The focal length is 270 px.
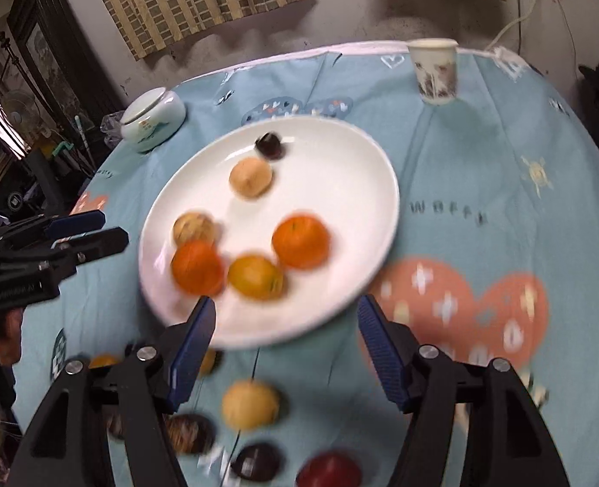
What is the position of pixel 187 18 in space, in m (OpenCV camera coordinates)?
(-0.447, -0.911, 0.726)

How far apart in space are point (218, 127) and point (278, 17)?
29.58 inches

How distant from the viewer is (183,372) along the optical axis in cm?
7.2

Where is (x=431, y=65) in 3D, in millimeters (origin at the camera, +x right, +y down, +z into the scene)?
(163, -211, 241)

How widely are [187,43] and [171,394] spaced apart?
131.8 cm

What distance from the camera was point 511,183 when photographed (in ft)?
0.631

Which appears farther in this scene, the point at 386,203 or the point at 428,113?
the point at 428,113

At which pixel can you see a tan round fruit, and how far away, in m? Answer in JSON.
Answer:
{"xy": [250, 177], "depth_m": 0.252}

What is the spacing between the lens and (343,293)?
16.8 cm

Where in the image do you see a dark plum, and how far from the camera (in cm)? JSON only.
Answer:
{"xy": [270, 145], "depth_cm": 27.8}

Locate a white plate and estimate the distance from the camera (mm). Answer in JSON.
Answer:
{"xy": [361, 174], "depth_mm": 235}

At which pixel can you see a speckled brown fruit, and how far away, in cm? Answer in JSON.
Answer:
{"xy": [194, 228], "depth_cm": 22.5}

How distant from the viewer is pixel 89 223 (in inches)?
7.02

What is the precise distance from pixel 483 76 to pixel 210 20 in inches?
35.94

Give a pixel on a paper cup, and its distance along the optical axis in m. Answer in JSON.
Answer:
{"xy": [435, 71], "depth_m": 0.245}

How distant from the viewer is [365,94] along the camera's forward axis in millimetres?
326

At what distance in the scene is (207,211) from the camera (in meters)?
0.279

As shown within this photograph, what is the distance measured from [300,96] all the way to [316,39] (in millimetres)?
691

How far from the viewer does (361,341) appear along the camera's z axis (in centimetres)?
17.5

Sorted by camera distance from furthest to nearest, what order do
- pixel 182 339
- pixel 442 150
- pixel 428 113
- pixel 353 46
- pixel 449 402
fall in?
pixel 353 46 → pixel 428 113 → pixel 442 150 → pixel 182 339 → pixel 449 402

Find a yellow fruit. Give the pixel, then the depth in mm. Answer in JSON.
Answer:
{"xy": [255, 277], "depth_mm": 181}

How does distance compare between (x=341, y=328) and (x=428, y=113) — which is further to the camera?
(x=428, y=113)

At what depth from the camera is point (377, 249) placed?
178 millimetres
